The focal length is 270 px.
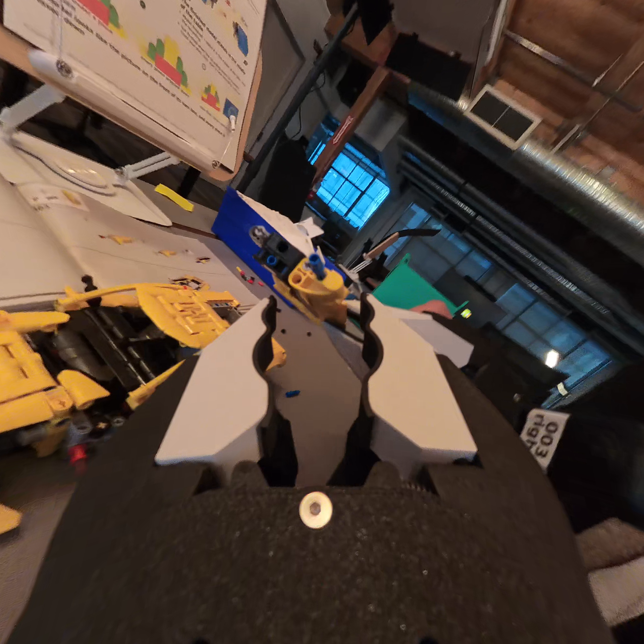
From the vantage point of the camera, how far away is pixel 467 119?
2.98m

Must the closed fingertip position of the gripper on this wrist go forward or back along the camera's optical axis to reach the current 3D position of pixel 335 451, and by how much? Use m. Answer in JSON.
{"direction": "forward", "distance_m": 0.155}

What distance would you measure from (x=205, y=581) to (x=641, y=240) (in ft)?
13.82

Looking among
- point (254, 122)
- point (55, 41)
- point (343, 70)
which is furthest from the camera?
point (343, 70)

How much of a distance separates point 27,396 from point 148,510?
0.13m

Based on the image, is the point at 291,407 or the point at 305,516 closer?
the point at 305,516

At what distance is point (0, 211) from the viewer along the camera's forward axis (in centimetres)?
21.5

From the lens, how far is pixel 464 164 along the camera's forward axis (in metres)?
4.89

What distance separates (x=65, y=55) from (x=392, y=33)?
517.7 centimetres

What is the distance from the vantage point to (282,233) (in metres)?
0.60

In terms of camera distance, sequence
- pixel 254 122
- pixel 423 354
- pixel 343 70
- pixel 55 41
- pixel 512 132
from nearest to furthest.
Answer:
pixel 423 354, pixel 55 41, pixel 512 132, pixel 254 122, pixel 343 70

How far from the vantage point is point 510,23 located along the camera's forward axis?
275.0cm

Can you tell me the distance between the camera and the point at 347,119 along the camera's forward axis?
4049mm

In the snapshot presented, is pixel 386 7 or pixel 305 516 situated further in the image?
pixel 386 7

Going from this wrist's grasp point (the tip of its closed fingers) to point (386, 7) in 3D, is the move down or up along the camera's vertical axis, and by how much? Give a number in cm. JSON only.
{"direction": "up", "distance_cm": 73.9}

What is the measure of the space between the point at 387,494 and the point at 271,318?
83 millimetres

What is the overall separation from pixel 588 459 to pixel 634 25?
3.88 m

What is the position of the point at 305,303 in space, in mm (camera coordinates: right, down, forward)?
(-9, -10, 149)

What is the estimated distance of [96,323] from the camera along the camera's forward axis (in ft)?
0.58

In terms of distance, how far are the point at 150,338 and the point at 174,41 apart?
0.39m

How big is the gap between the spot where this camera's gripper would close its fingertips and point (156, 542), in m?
0.12

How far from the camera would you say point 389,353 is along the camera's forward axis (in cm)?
9.4

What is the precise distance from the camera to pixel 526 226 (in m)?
4.68

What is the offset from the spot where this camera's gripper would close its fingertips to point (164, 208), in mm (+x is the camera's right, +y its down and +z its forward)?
(-307, -206, 373)

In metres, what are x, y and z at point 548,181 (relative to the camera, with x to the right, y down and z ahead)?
(2.416, -1.498, 2.876)

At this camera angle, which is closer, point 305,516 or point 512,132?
point 305,516

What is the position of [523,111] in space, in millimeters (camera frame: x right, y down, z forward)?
(2045, -2133, 2738)
